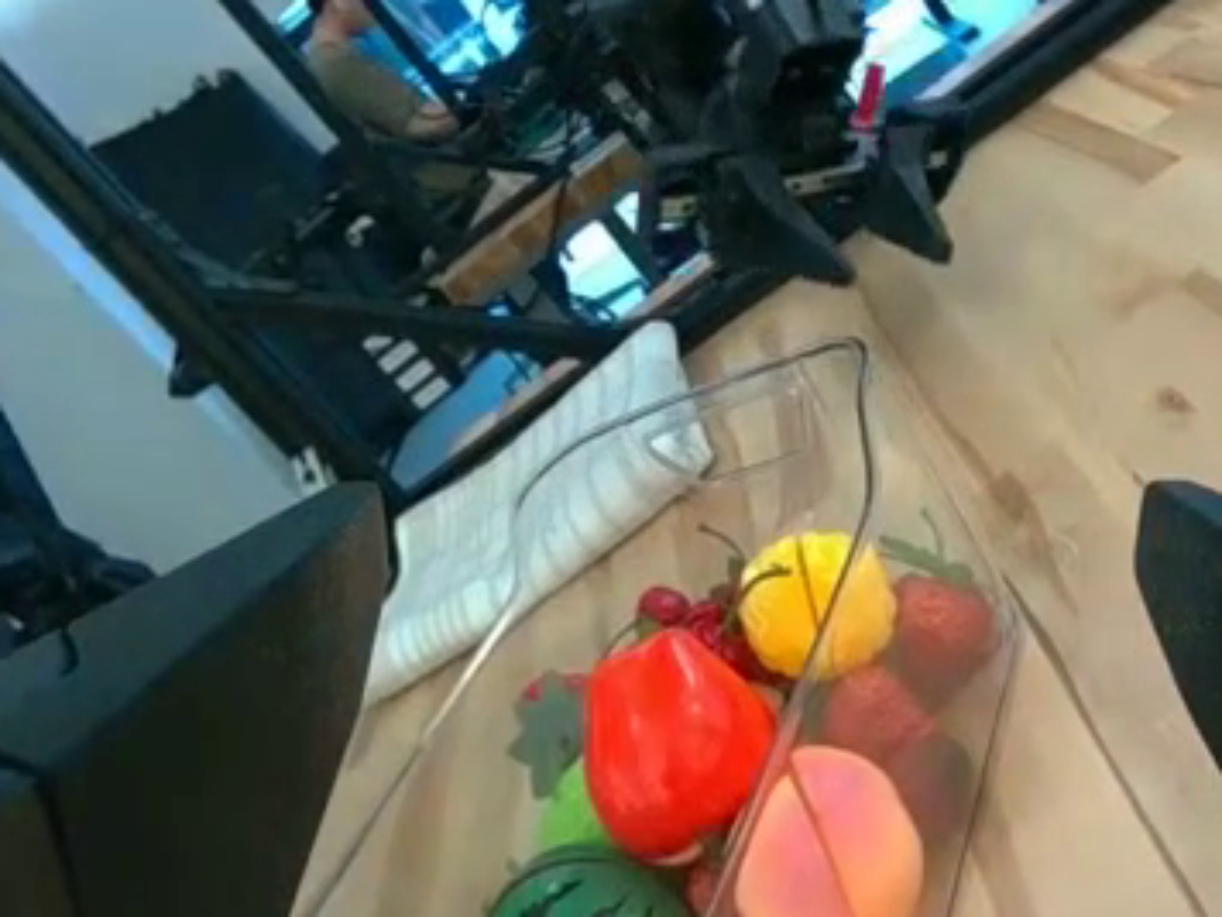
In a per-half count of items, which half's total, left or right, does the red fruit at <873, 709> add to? right
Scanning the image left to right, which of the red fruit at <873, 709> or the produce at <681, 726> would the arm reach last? the red fruit
